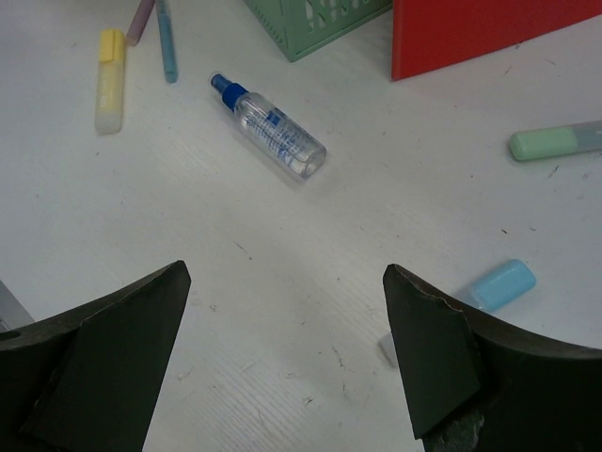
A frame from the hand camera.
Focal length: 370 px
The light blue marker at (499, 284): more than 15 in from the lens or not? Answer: nope
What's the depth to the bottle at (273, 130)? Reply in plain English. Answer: Looking through the camera, the bottle at (273, 130) is about 12.1 in away.
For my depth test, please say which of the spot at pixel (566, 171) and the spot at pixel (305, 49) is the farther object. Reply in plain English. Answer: Seen from the camera, of the spot at pixel (566, 171) and the spot at pixel (305, 49) the further one is the spot at pixel (305, 49).
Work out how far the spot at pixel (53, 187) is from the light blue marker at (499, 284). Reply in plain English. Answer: Straight-line distance, the spot at pixel (53, 187) to the light blue marker at (499, 284): 15.2 in.
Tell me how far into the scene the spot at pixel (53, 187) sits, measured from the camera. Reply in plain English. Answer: From the lens, the spot at pixel (53, 187) is about 13.3 in away.
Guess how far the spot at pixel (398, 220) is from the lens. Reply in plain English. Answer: The spot at pixel (398, 220) is at a depth of 11.7 in.
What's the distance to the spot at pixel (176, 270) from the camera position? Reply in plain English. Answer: Measured from the camera, the spot at pixel (176, 270) is 5.5 in away.
